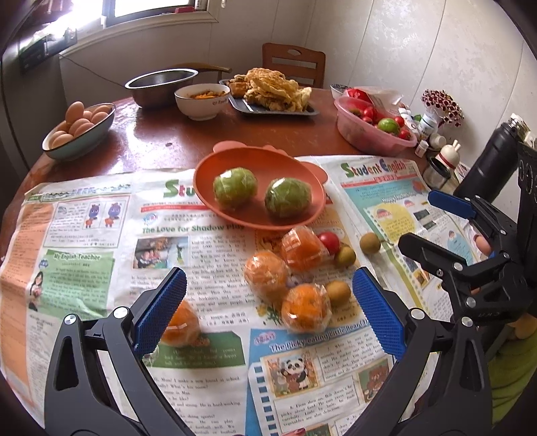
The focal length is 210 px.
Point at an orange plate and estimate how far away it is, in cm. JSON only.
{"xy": [269, 165], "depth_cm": 28.5}
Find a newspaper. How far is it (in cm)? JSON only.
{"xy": [92, 242], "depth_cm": 17.3}
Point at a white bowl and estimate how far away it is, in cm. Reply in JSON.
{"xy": [204, 109], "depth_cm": 34.2}
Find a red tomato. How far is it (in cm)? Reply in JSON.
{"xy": [329, 238], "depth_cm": 20.4}
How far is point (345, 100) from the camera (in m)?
0.431
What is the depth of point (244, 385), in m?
0.124
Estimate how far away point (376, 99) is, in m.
0.434
